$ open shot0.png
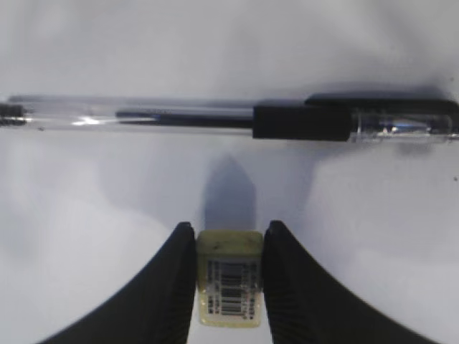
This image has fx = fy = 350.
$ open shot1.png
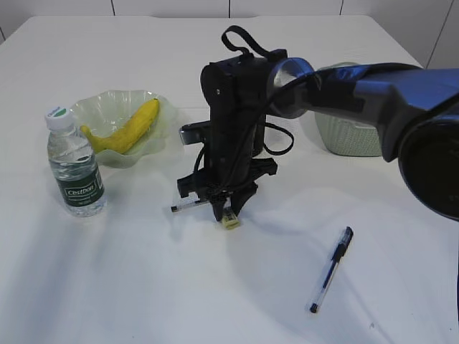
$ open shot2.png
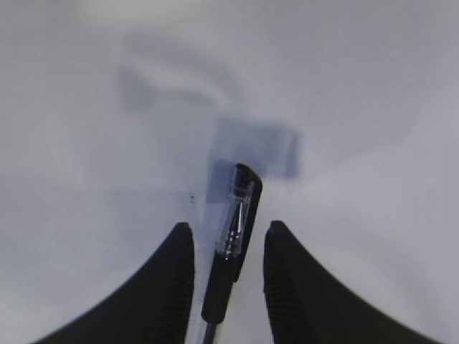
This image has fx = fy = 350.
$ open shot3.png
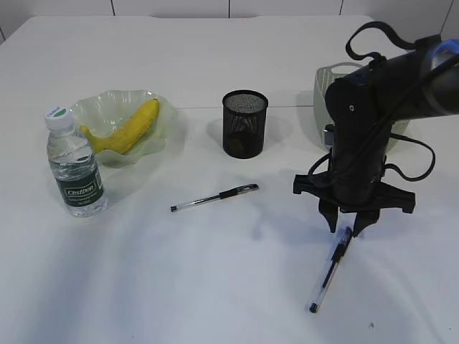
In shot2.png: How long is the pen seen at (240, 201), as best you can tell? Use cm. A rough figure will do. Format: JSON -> {"result_cm": 7}
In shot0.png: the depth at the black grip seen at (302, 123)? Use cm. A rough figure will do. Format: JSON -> {"result_cm": 11}
